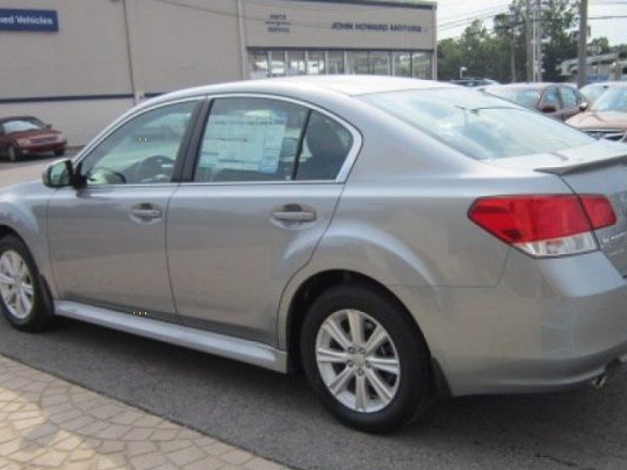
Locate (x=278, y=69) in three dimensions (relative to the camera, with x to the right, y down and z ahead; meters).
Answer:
(-1.88, -8.97, 41.72)

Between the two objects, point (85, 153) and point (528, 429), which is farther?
point (85, 153)

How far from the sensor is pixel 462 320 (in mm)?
3186

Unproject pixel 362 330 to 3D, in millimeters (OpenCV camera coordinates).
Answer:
(231, 444, 3541)

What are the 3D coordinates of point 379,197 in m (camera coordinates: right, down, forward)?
(0.30, -0.17, 3.44)

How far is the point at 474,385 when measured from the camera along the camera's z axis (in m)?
3.25

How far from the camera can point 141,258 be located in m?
4.53

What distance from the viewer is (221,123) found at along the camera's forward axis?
4.30m

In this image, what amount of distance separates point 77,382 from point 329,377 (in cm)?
169

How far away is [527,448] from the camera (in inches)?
134

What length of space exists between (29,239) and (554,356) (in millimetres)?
3741

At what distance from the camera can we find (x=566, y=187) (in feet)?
10.2

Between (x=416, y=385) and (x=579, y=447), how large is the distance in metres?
0.80

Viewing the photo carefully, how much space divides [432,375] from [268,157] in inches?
56.2

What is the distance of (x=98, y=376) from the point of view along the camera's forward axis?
4646 millimetres

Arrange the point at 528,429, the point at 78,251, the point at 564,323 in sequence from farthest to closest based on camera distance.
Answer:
the point at 78,251, the point at 528,429, the point at 564,323

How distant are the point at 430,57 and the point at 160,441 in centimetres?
4853

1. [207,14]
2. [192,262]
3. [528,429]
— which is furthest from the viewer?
[207,14]

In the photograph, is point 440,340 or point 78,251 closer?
point 440,340

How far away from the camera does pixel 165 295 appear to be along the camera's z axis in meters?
4.45

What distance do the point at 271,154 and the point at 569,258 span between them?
1.67m

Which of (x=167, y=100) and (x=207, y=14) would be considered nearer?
(x=167, y=100)

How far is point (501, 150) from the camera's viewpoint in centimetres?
362
